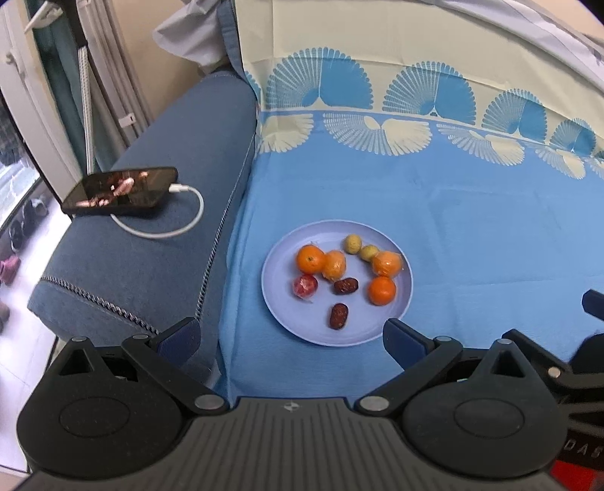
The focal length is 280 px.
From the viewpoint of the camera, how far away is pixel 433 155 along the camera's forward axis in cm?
56.2

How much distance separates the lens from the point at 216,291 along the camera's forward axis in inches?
14.27

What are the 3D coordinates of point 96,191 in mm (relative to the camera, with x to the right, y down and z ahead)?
(-253, -77, 289)

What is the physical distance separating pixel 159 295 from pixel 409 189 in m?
0.467

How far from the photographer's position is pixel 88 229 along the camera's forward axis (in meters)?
0.261

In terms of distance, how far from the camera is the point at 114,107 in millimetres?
621

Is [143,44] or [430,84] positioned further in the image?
[143,44]

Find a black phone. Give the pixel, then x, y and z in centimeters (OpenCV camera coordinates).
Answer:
(121,191), at (-20.8, -7.3, 28.7)

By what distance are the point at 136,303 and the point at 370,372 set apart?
0.269 metres

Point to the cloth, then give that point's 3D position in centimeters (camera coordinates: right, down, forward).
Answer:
[472, 234], at (31.0, -3.0, 41.6)

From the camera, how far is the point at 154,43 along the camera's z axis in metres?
0.684

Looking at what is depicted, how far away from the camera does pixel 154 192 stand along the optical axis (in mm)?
285

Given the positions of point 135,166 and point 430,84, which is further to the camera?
point 430,84

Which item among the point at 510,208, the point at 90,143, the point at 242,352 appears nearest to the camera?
the point at 242,352

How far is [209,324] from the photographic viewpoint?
1.056 ft

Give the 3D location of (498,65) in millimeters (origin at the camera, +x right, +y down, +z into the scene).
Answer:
(563, -510, 481)

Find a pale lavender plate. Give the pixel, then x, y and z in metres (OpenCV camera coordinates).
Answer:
(403, 302), at (0.141, 0.065, 0.339)

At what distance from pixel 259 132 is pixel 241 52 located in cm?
22.8

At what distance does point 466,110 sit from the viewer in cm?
59.3

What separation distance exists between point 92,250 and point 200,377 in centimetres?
18.6

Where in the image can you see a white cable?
[167,235]
